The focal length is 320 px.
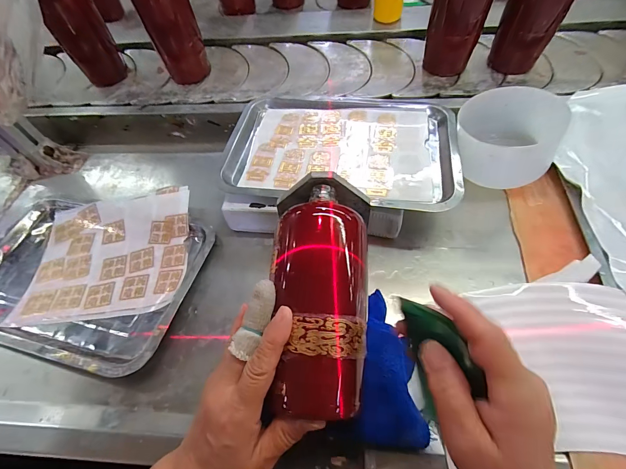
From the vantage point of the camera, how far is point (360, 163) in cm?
42.1

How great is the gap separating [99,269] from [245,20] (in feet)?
1.931

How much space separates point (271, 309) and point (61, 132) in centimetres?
57.8

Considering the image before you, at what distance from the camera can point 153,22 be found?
0.507 metres

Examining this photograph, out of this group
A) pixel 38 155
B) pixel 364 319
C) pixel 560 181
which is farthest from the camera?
pixel 38 155

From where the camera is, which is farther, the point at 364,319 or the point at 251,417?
the point at 364,319

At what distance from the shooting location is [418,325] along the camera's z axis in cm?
22.4

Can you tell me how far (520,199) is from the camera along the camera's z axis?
43.0 cm

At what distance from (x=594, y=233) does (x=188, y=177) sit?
0.548 meters

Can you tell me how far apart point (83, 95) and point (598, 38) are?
3.111 ft

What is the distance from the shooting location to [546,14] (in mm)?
473

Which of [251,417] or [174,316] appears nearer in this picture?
[251,417]

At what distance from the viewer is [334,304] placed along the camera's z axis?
9.25 inches

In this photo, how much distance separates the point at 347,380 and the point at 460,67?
0.549 meters

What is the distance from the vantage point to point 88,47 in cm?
55.3

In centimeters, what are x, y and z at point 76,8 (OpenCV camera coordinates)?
(-38.4, -36.8, 51.5)

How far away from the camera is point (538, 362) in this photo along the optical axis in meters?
0.318

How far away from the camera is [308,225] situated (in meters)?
0.276

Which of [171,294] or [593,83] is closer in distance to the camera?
[171,294]

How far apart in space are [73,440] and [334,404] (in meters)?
0.286

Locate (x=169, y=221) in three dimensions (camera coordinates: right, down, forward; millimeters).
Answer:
(-195, -17, 430)

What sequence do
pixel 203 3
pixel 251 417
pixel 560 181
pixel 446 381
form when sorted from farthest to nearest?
pixel 203 3 → pixel 560 181 → pixel 251 417 → pixel 446 381

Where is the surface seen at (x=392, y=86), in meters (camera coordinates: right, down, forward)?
(0.138, -0.256, 0.548)
